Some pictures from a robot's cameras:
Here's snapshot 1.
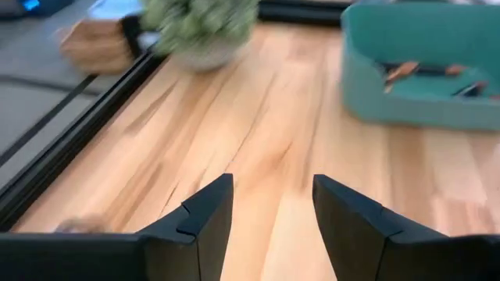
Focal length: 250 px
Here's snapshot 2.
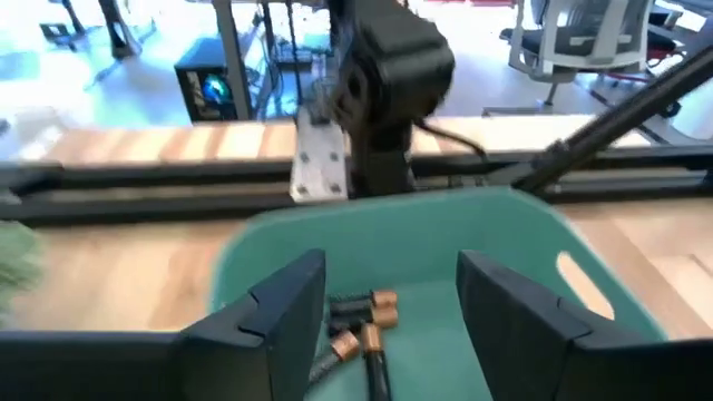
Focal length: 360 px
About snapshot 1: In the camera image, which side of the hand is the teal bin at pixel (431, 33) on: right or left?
Right
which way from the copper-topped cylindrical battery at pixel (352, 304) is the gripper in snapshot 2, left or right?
Right
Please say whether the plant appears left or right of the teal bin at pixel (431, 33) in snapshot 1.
Left
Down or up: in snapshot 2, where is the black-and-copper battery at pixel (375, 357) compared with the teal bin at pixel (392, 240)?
Down
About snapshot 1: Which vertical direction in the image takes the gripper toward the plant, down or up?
Up
